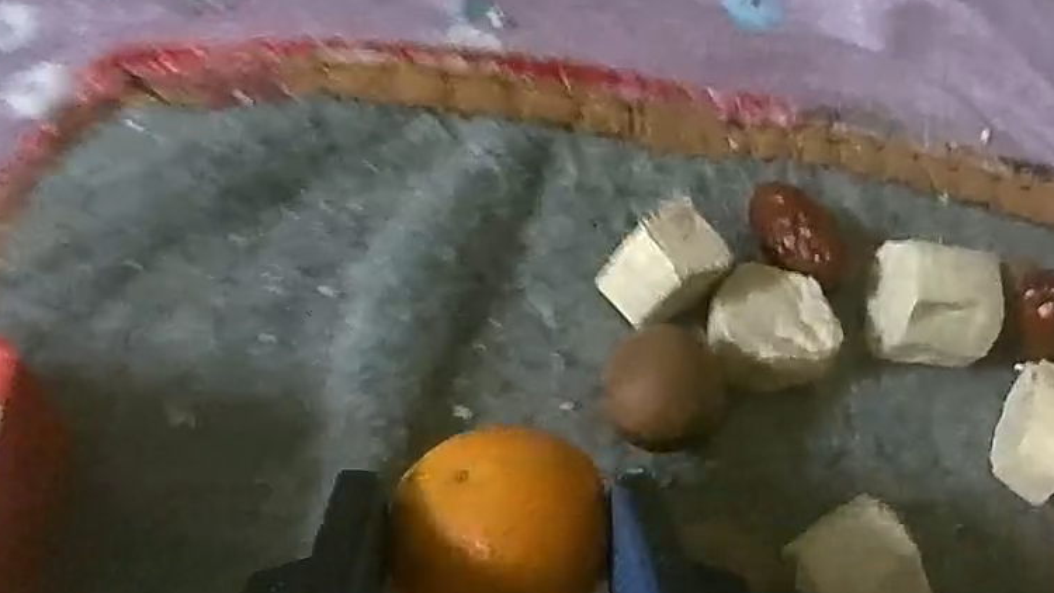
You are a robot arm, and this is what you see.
Q1. Please work out how wide the small brown round fruit at pixel 662,375 is.
A1. 0.023 meters

